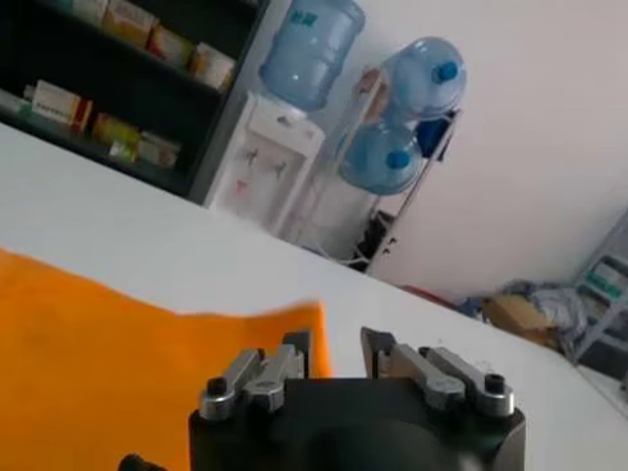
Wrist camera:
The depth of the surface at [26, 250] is 0.33 meters.
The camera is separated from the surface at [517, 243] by 2.24 meters.
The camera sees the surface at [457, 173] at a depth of 2.03 meters.
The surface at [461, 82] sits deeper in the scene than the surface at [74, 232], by 1.04 meters.
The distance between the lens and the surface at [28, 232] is 0.35 meters.
